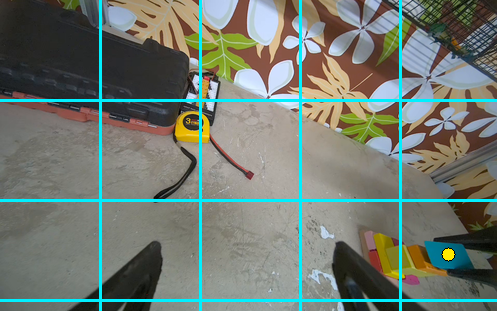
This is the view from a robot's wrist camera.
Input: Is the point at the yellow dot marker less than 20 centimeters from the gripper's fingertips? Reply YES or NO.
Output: NO
